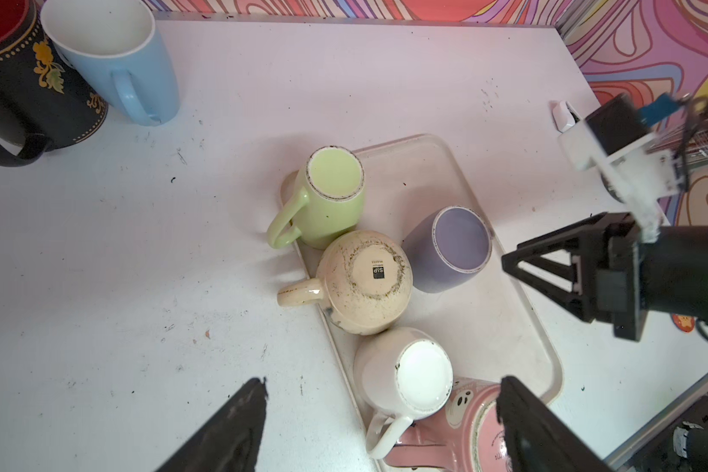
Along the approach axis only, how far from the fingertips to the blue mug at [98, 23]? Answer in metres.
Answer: 0.288
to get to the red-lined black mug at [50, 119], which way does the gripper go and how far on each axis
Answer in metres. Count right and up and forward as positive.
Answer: [-0.326, +0.053, +0.244]
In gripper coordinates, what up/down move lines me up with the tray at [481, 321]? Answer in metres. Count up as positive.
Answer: -0.183
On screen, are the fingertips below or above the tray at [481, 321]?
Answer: below
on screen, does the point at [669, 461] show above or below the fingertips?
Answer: below
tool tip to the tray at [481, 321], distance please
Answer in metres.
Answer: 0.323
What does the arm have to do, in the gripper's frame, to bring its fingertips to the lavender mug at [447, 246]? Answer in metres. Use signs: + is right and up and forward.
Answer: [+0.072, -0.062, +0.205]
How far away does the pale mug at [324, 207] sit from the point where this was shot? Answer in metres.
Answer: 0.271
